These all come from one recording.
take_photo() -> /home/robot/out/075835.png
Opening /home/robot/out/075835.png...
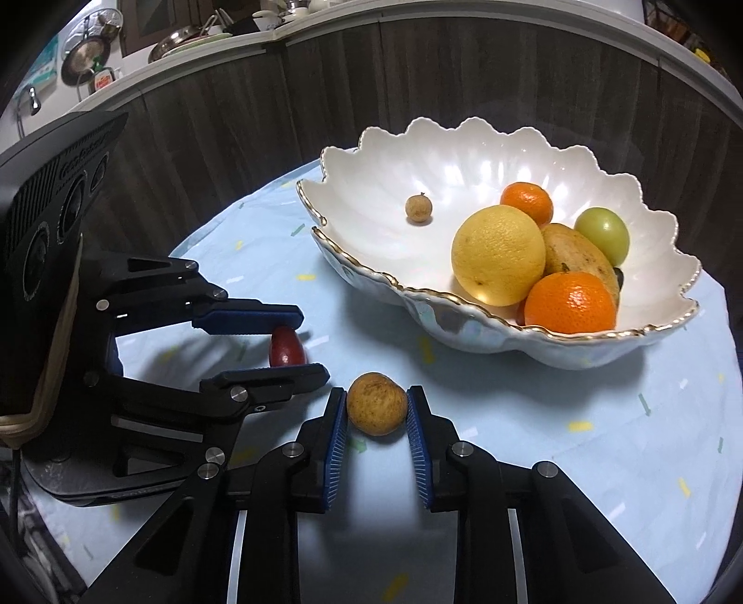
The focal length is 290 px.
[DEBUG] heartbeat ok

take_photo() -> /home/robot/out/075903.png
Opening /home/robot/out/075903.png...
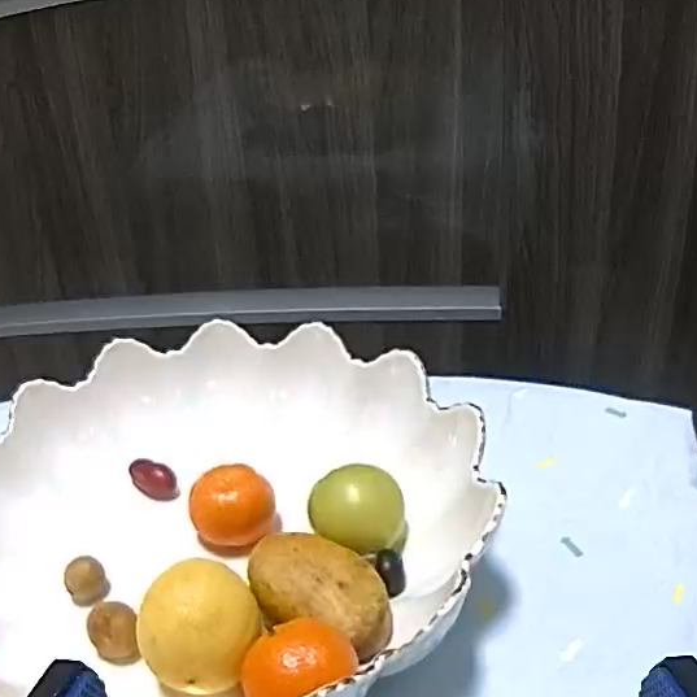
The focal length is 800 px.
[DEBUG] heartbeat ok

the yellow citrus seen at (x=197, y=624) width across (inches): 2
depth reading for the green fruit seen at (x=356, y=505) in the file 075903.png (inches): 15
